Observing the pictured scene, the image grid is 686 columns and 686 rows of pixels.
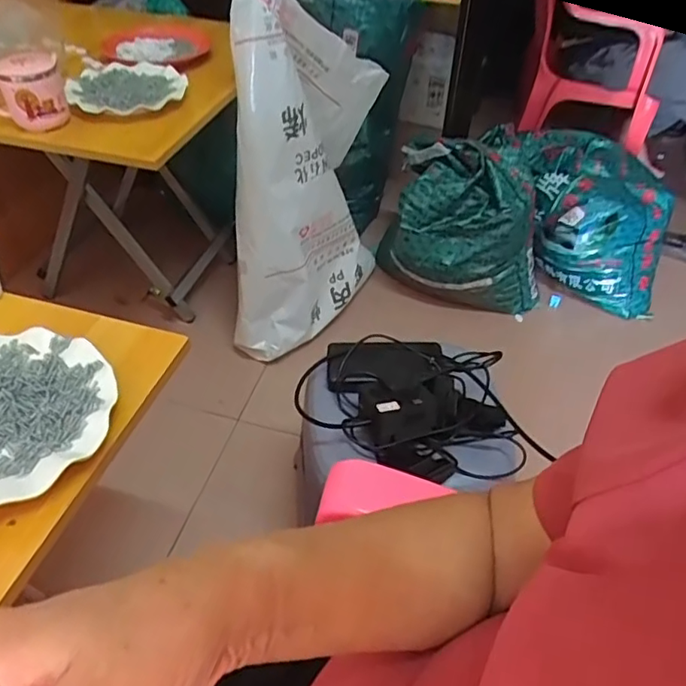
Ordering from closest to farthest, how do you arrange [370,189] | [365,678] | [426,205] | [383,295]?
1. [365,678]
2. [426,205]
3. [383,295]
4. [370,189]

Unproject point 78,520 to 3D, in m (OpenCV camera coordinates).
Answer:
(-0.409, 0.275, 0.889)

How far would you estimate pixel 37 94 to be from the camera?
75.6 cm

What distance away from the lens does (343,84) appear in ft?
3.335

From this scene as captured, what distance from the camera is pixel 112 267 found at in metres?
1.163

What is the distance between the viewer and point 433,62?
4.879 feet

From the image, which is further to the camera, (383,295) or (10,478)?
(383,295)

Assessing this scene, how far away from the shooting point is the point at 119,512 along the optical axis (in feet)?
3.021

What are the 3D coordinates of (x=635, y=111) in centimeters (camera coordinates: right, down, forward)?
(62.4, -49.3, 122.5)

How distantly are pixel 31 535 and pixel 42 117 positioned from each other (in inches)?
23.09

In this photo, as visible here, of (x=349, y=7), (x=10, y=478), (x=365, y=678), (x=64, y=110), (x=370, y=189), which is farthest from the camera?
(x=370, y=189)

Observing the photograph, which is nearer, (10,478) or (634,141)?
(10,478)

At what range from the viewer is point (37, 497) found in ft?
1.330

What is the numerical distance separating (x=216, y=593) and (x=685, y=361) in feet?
0.754

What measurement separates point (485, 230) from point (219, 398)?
603 millimetres

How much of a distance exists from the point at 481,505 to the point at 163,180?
3.461 feet

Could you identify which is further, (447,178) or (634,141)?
(634,141)

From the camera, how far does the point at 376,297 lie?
125.2cm

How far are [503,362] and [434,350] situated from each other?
62.4cm

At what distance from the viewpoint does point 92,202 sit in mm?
1050

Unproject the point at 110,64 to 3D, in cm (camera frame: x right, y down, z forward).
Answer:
(-35.9, -43.2, 89.0)

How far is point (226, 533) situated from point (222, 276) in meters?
0.602

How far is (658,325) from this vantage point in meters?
1.256
